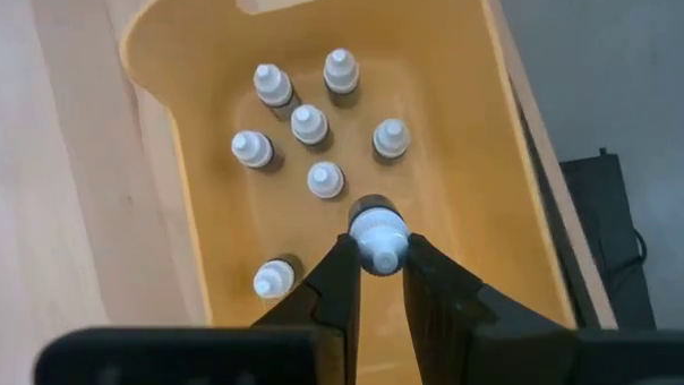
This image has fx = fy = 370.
Can you tell how far the bin at (221, 220) is from the camera?
0.187 m
Say which is nearer to the lens: the white-capped bottle at (378, 233) or the surface at (385, 86).
The white-capped bottle at (378, 233)
how far away is the surface at (80, 241) from the camera in this shot
0.219 m
